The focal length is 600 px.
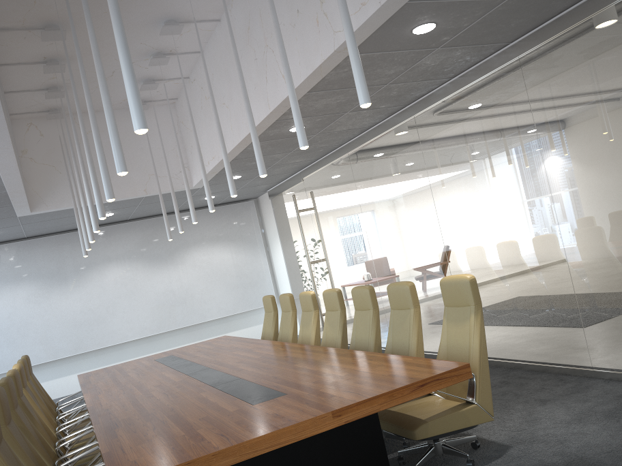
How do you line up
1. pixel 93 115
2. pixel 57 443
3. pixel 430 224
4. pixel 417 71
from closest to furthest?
pixel 93 115, pixel 57 443, pixel 417 71, pixel 430 224

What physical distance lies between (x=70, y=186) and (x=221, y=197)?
376cm

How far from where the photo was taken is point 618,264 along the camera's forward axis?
5.53 metres

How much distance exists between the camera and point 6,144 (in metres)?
5.74

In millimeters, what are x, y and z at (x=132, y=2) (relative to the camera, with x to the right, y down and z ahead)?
(-1956, -2533, 6718)

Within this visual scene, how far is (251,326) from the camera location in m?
14.0

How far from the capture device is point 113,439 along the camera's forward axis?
13.7ft

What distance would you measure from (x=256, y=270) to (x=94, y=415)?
8.74 meters

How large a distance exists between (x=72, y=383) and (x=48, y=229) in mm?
3205

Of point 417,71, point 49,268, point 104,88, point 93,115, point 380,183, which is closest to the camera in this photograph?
point 104,88

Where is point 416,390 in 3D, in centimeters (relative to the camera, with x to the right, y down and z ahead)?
(67, 100, 381)

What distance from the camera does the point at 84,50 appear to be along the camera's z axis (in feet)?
25.2

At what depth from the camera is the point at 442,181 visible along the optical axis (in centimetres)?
769

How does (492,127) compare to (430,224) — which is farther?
(430,224)

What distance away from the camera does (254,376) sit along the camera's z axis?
540cm

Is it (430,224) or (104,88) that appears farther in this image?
(430,224)

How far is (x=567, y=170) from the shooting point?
19.2 ft

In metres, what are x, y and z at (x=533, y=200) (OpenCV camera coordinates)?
(2.35, -0.34, 6.34)

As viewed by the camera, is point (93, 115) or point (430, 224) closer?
point (93, 115)

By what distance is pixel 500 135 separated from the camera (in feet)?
21.7

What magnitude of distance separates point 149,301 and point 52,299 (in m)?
1.90

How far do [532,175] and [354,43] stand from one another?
134 inches

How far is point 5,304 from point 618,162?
439 inches
